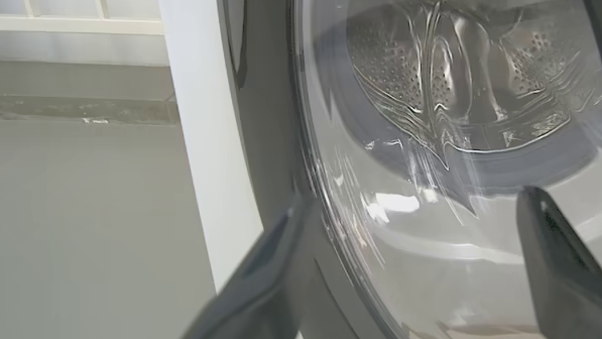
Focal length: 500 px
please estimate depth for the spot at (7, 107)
~138 cm.
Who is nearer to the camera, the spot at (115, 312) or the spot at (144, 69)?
The spot at (115, 312).
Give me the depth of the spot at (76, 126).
~136 cm.
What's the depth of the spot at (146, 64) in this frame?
~146 cm.
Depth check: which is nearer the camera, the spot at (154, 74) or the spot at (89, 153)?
The spot at (89, 153).
